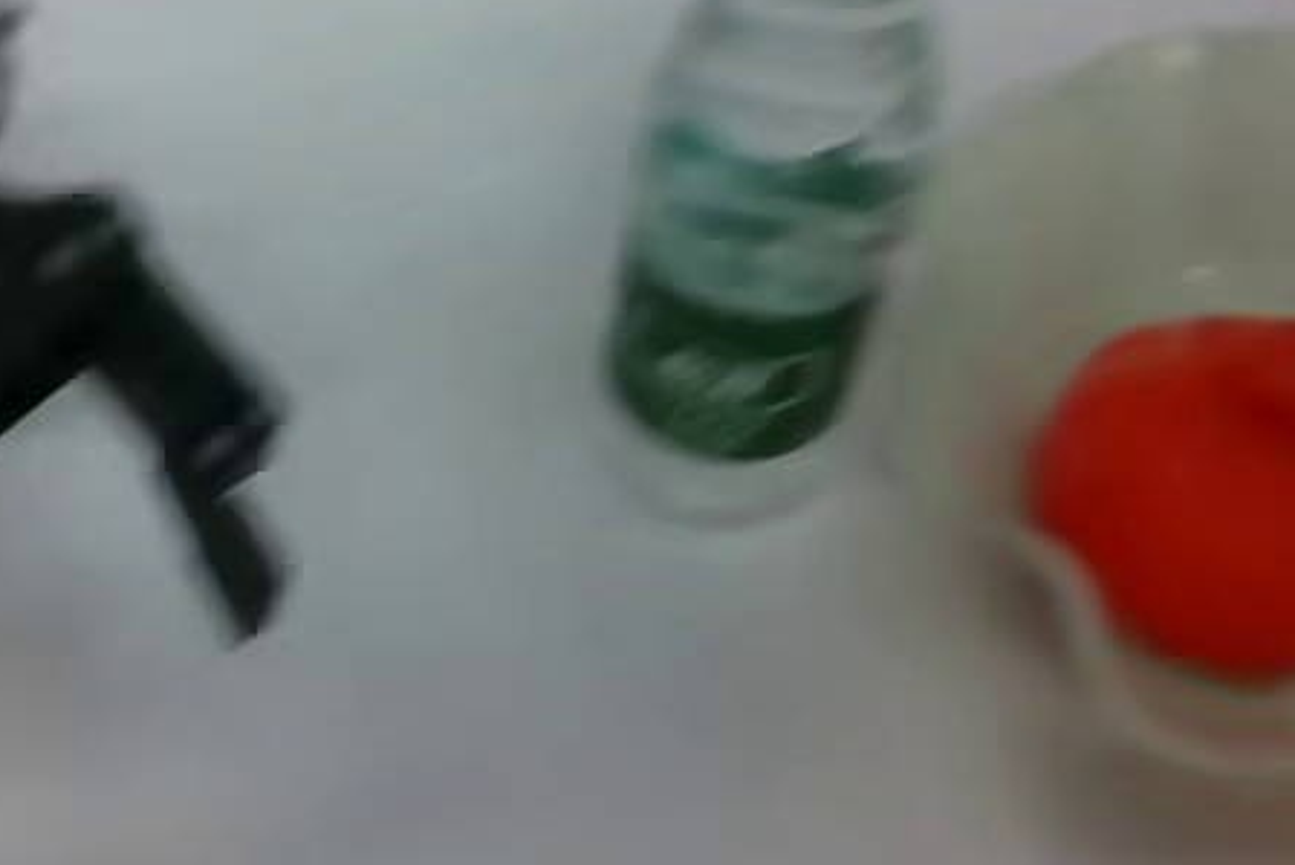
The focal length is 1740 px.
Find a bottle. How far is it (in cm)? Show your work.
Pixel: (773, 273)
Edge pixels: (646, 104), (916, 191)
Apparent size = √((916 − 646)² + (191 − 104)²) = 284 px
Real size ≈ 5.7 cm
Depth = focal length × real size ÷ apparent size = 1740 × 5.7 ÷ 284 = 34.9 cm
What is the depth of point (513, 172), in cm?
49.5
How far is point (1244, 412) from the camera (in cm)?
37.1
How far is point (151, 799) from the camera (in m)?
0.375
